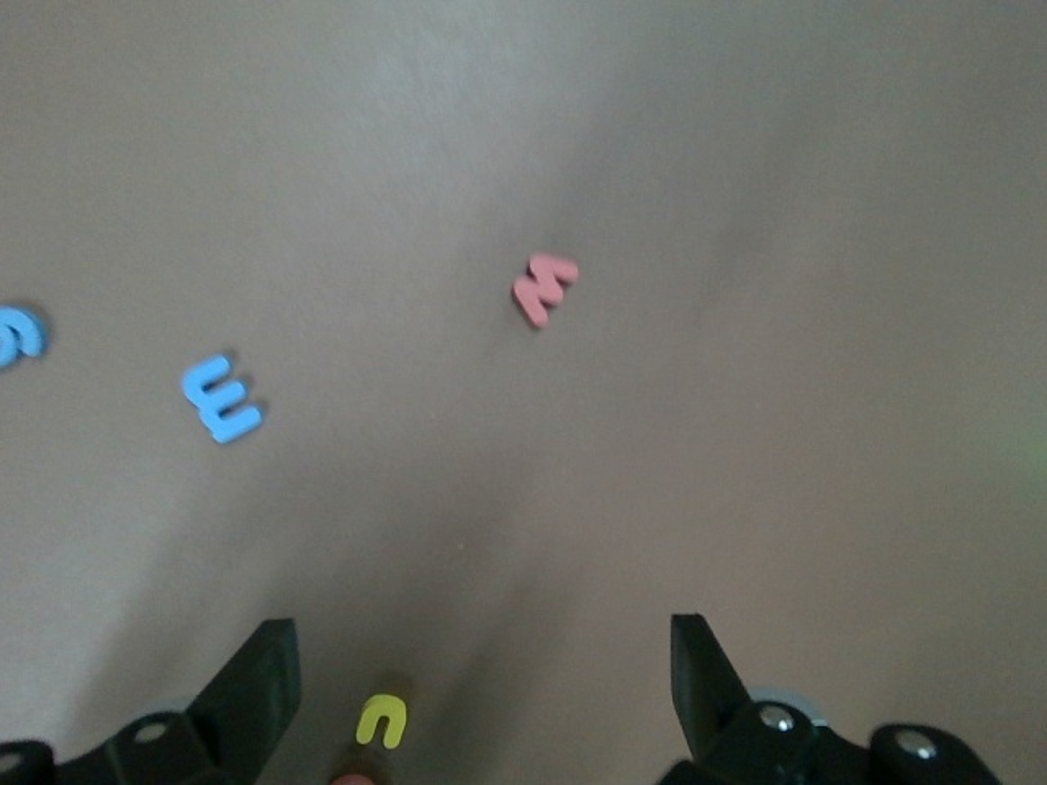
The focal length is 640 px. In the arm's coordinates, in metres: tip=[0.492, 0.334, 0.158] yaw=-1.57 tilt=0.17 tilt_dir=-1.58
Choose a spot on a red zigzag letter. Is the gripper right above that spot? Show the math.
Red zigzag letter: at (535, 293)
Spot straight below the gripper: (447, 474)
Error right in the picture: about 0.046 m
Error up in the picture: about 0.091 m
Picture right, in the arm's axes = (cos(yaw), sin(yaw)) = (cos(-1.57), sin(-1.57)) = (0.001, -1.000)
Picture up, in the arm's axes = (-sin(yaw), cos(yaw)) = (1.000, 0.001)
Move = error right * picture right + error up * picture up = 0.046 * (0.001, -1.000) + 0.091 * (1.000, 0.001) = (0.091, -0.046) m
Target = tip + move = (0.492, 0.334) + (0.091, -0.046) = (0.583, 0.288) m
Distance to move = sqrt(0.091^2 + (-0.046)^2) = 0.102 m
Lined up (within 0.02 m)? 0.102 >= 0.02, so no
